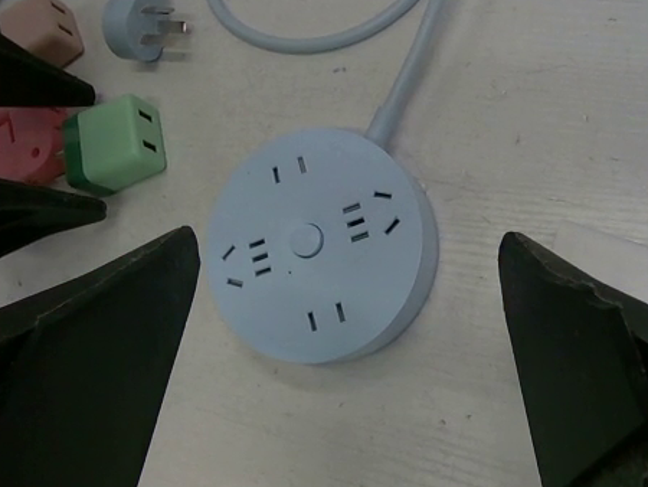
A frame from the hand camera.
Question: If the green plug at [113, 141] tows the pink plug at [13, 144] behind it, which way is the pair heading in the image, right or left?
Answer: Right.

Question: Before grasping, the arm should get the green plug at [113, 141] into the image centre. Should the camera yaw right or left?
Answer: Left.

